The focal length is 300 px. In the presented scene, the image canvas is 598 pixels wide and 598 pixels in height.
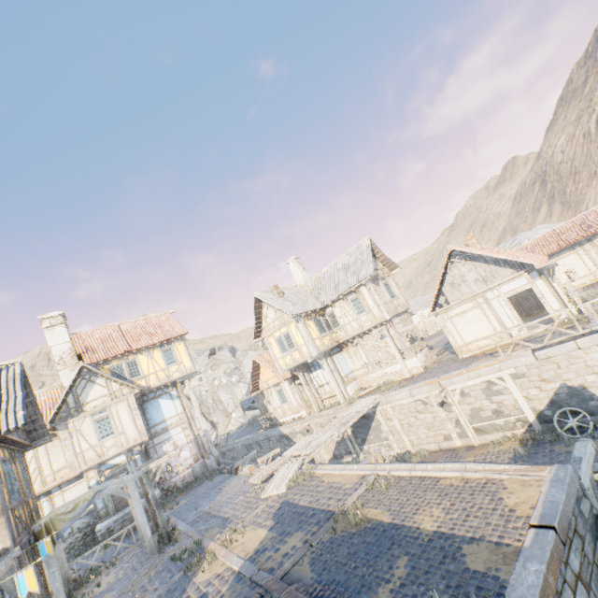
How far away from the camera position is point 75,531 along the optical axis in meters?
17.2

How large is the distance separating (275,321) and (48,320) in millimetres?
15899

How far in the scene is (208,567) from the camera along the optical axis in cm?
845

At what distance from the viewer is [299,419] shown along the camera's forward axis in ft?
80.4

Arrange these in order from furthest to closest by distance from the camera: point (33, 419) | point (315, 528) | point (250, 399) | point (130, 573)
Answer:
point (250, 399) > point (33, 419) > point (130, 573) > point (315, 528)

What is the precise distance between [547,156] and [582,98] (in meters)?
11.6

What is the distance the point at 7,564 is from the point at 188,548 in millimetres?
4997

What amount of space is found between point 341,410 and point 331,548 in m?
13.3

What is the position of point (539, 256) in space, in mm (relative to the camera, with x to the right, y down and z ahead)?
(15000, -2650, 18641)

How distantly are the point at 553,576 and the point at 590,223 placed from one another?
81.5ft

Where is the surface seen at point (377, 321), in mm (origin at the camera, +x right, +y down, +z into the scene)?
(5401, 1566, 20453)

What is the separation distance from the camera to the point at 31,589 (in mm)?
5797

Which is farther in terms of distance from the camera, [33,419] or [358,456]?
[358,456]

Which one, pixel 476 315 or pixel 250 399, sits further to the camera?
pixel 250 399

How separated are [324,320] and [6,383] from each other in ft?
57.4

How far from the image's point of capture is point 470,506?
19.3ft

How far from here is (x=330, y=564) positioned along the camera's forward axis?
20.4 feet

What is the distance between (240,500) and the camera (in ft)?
41.1

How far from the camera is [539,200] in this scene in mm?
63719

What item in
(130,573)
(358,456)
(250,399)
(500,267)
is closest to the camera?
(130,573)

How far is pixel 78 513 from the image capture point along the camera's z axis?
1070 cm

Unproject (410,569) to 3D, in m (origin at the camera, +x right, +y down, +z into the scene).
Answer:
(1.92, 4.66, 5.15)

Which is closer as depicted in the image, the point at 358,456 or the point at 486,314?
the point at 486,314
